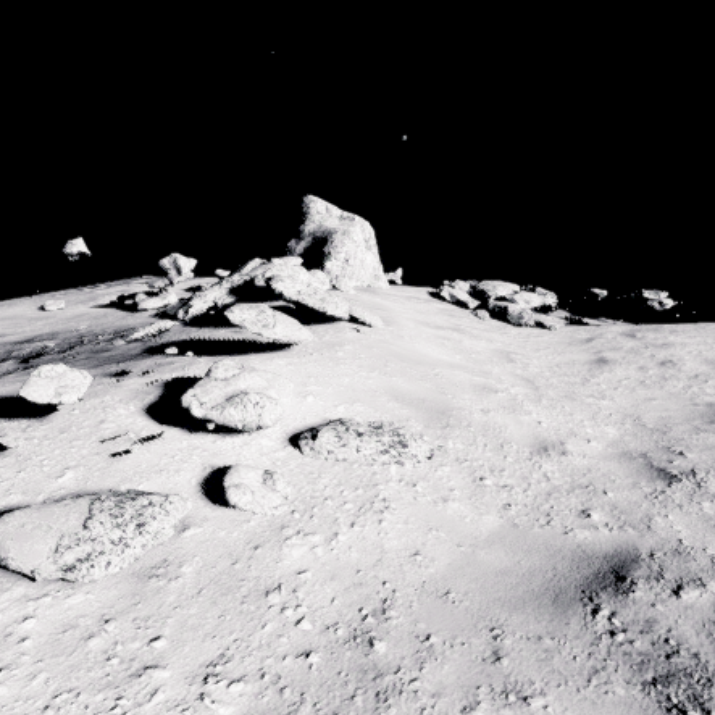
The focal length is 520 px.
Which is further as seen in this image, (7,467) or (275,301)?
(275,301)

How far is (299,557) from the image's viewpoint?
322 cm

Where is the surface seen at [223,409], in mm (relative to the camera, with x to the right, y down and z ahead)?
(-1137, 453, 4340)

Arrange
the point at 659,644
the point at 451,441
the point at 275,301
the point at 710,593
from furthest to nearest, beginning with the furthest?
the point at 275,301
the point at 451,441
the point at 710,593
the point at 659,644

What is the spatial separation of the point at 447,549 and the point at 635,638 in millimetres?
1231

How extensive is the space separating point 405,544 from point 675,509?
7.99ft

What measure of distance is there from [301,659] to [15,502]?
2.41 m

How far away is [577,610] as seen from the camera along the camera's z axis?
2843mm

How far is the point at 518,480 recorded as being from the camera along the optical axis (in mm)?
4707

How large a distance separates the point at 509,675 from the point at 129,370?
541cm

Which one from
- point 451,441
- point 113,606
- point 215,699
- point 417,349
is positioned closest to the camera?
point 215,699

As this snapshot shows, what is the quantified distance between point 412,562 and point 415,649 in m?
0.78

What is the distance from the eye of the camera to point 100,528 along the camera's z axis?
3035 mm

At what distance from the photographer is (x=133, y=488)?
12.3 ft

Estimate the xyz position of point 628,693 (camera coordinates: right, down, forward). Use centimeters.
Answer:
(122, 151, 222)

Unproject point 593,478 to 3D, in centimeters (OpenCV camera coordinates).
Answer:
(229, 120, 497)

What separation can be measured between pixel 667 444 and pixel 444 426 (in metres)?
2.85

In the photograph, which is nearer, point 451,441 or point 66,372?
point 66,372

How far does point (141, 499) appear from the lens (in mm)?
3300

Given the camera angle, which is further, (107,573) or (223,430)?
(223,430)

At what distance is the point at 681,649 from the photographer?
2506mm

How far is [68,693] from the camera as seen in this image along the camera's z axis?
86.1 inches

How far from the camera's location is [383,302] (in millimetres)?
12413
